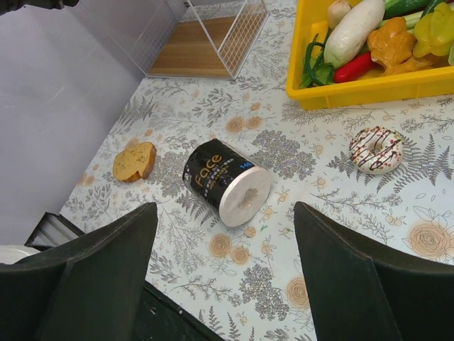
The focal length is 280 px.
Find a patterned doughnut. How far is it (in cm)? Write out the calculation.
Location: (376, 149)
Edges: (376, 126), (376, 174)
Size in the image = 174 − 126 = 48 px
Physical size ≈ 6.8 cm
Depth = focal length × physical size ÷ size in the image = 280 × 6.8 ÷ 48 = 39.7 cm
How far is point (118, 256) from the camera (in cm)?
9.8
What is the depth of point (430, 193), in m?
0.357
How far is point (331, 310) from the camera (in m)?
0.096
